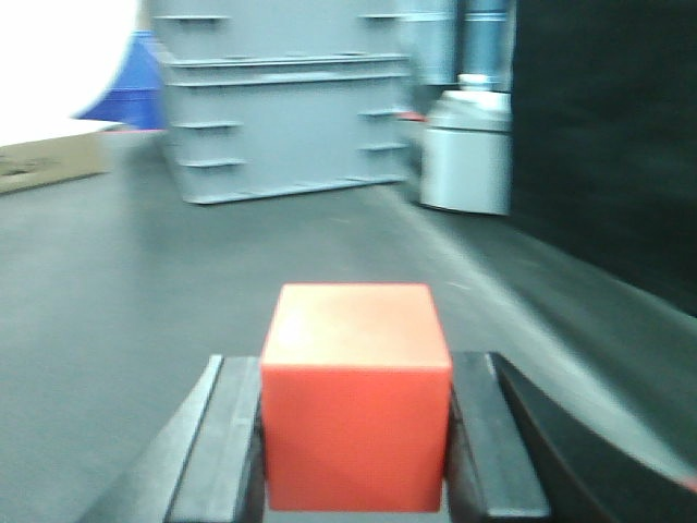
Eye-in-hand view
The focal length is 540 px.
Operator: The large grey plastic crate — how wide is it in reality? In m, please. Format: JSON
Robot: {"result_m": 0.225}
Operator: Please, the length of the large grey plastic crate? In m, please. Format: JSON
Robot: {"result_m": 0.399}
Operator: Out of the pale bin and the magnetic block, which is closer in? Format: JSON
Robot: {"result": "magnetic block"}
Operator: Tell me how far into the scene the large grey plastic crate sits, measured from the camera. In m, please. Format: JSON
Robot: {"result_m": 0.904}
